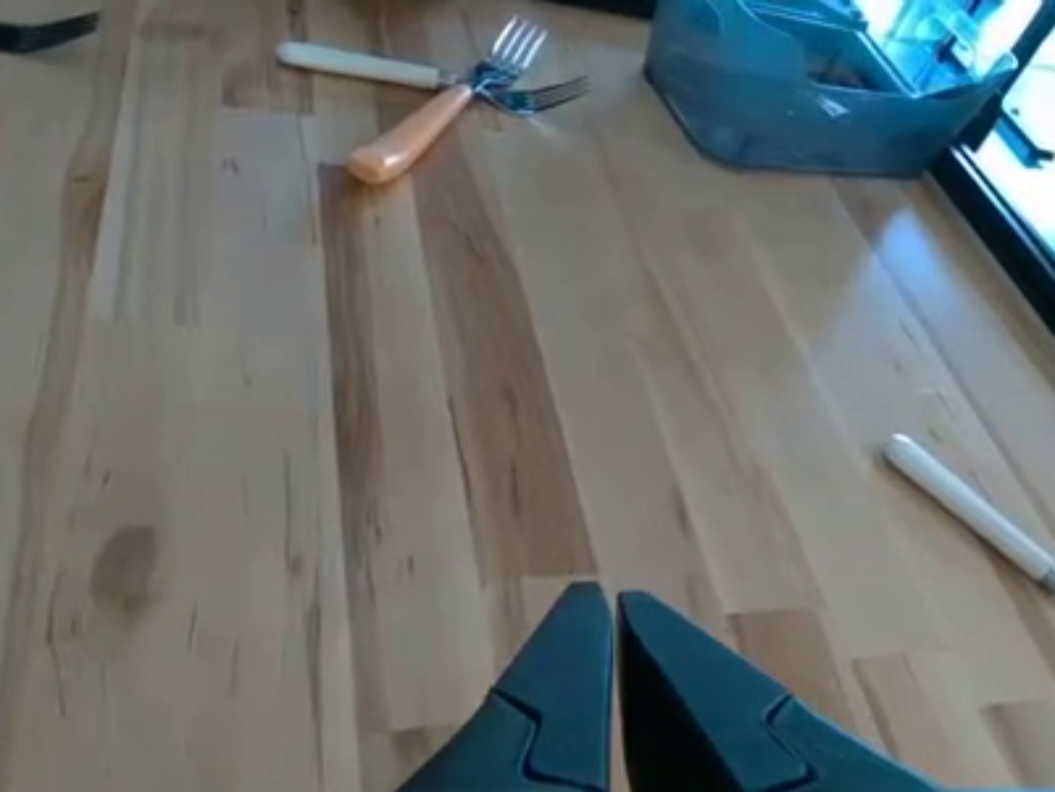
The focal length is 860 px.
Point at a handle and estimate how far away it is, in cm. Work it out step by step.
Location: (935, 477)
Endpoints: (890, 443), (1053, 575)
Apparent size = sqrt((1053 - 890)^2 + (575 - 443)^2) = 210 px
Real size ≈ 8.5 cm
Depth = focal length * real size / apparent size = 860 * 8.5 / 210 = 34.8 cm
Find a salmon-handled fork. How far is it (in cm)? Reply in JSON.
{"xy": [380, 159], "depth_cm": 39.8}
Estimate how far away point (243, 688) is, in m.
0.243
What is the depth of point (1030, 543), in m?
0.359
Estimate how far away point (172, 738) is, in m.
0.230
